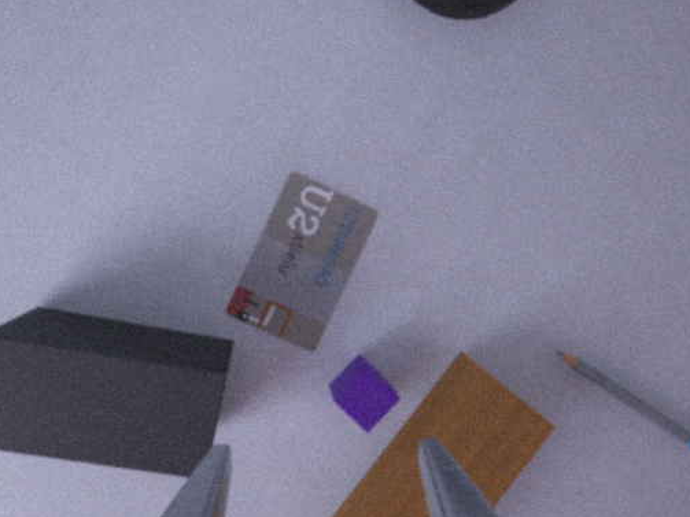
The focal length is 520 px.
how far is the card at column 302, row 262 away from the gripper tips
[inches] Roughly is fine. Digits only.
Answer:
6
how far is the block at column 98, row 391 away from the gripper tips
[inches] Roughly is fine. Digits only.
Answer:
5
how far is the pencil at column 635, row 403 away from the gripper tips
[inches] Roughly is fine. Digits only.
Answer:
10
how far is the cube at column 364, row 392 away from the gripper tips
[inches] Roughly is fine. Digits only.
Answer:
5
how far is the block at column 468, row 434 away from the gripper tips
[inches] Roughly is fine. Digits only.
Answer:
6
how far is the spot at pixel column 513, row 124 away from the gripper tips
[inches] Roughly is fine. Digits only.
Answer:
9
